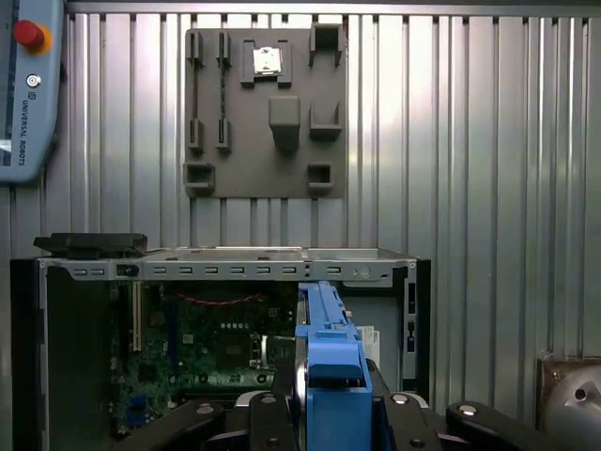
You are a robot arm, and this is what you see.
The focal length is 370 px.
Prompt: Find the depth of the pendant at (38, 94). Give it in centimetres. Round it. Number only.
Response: 44

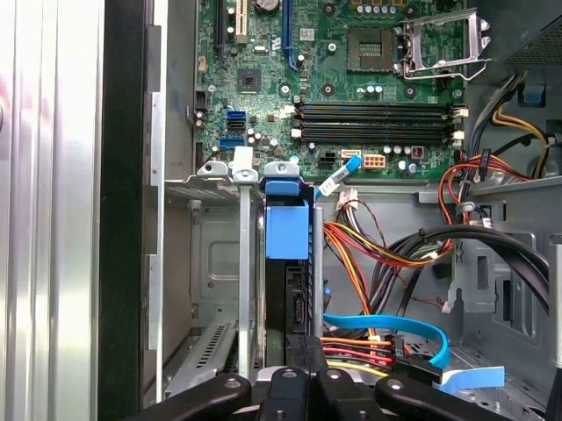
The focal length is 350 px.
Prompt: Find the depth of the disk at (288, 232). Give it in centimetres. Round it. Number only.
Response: 17

